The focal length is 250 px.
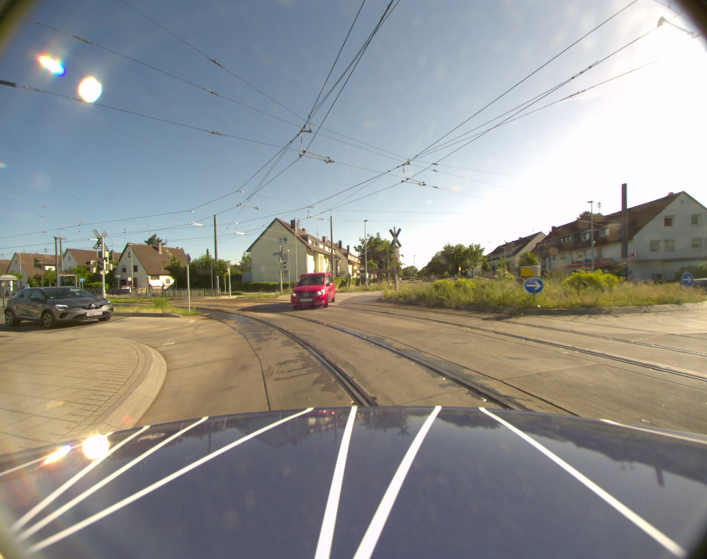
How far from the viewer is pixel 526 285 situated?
914 cm

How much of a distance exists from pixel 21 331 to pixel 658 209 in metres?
53.6

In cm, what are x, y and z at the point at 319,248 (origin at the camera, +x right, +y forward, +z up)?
(-648, 4598, 620)

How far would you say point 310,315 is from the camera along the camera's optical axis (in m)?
11.4

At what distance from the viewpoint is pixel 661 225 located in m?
29.3

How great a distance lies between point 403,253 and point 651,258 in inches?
1482

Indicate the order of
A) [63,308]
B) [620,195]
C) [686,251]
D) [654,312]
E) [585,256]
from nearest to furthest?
1. [654,312]
2. [63,308]
3. [620,195]
4. [686,251]
5. [585,256]

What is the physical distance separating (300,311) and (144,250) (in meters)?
56.8

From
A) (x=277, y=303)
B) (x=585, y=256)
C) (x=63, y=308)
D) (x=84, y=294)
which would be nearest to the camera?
(x=63, y=308)

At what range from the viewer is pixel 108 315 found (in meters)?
10.6

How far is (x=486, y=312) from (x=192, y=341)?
33.5ft

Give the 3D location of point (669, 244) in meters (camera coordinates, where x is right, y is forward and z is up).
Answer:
(36.94, 29.12, 4.39)

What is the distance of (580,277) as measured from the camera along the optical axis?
415 inches

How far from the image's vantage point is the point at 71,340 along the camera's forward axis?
7234 mm

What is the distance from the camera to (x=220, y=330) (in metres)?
8.60

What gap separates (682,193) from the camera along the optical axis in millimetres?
28772

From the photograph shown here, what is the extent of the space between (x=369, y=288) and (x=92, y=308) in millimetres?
23959

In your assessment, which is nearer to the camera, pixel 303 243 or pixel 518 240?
pixel 303 243

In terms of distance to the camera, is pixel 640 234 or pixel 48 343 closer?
pixel 48 343

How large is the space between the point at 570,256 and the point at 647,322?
44.0m

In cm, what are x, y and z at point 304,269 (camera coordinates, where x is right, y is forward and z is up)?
(-825, 4051, 203)

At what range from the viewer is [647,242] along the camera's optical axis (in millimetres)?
29541

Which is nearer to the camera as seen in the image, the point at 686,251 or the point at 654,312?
the point at 654,312
